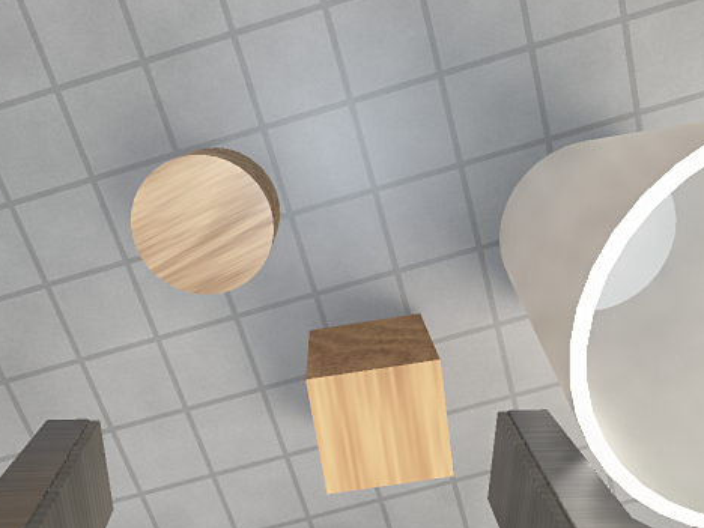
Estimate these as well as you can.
the block at column 378, row 403 depth estimate:
16.9cm
the cup at column 685, row 310 depth estimate:
18.0cm
the cylinder at column 206, row 220 depth estimate:
16.6cm
the spot at pixel column 450, row 238 depth estimate:
19.5cm
the spot at pixel column 158, row 227 depth estimate:
16.6cm
the spot at pixel column 698, row 292 depth estimate:
18.0cm
